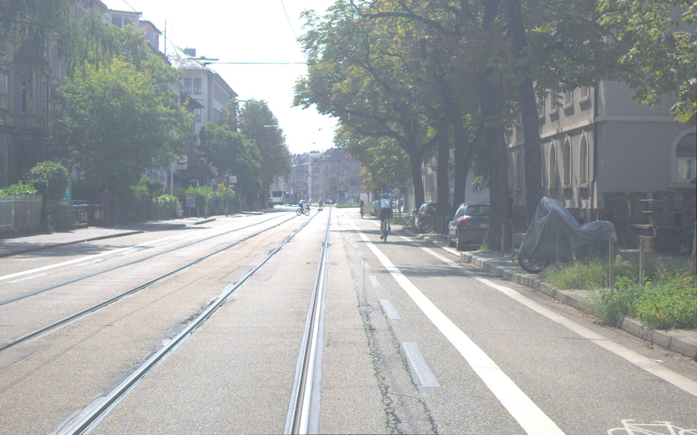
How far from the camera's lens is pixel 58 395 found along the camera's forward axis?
9.58 meters

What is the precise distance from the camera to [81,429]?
27.1ft

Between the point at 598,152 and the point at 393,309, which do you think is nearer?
the point at 393,309

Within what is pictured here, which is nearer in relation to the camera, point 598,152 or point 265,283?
point 265,283

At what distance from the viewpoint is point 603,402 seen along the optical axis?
974 cm

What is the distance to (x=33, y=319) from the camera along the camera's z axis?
50.8 ft

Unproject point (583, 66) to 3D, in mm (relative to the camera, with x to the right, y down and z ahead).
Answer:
(6805, -4198, 35741)

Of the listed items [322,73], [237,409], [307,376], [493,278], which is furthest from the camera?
[322,73]

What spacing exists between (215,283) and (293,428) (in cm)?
1400

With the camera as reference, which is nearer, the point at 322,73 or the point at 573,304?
the point at 573,304

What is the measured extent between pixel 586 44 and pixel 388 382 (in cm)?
2203

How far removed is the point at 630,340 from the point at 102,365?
658cm

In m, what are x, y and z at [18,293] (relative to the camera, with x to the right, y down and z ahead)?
(-5.15, 1.26, 19.51)

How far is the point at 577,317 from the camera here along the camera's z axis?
17479mm

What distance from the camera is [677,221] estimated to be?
33516 mm

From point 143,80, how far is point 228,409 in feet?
190

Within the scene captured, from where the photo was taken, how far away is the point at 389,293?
20665 millimetres

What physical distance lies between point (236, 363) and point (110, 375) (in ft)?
4.23

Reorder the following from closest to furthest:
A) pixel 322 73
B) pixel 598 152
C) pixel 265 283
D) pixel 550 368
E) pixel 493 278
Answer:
pixel 550 368
pixel 265 283
pixel 493 278
pixel 598 152
pixel 322 73

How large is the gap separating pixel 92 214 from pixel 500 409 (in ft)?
178

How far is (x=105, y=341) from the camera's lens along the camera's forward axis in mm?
13168

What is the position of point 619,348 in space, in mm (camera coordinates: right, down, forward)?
(3004, 1475, 13673)

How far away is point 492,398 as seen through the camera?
31.8ft
